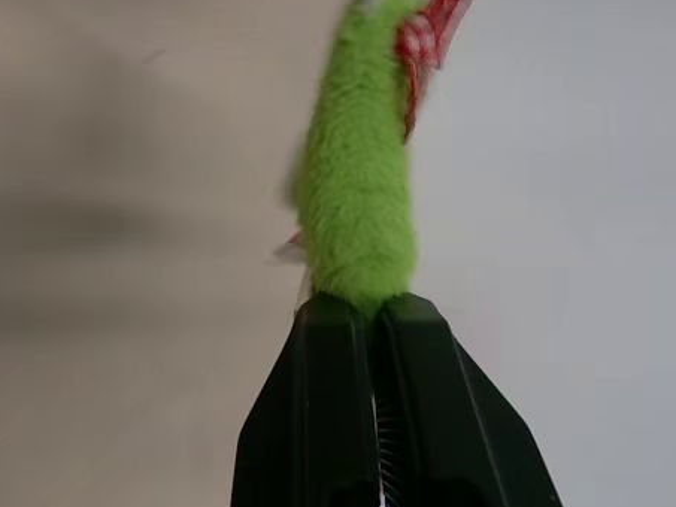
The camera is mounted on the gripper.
- Quick one: depth of the fuzzy lime-green plush keychain near 357,176?
A. 199 mm
B. 98 mm
- B
- At what distance from the camera does pixel 452,349 appear?
A. 157 mm
B. 17 mm
C. 36 mm
D. 75 mm
- D
- the depth at pixel 342,352?
A. 25 mm
B. 15 mm
C. 43 mm
D. 74 mm
- D
- Tell me how far into the scene pixel 239,467 sits, measured from the camera.
A. 64 mm
B. 35 mm
- A
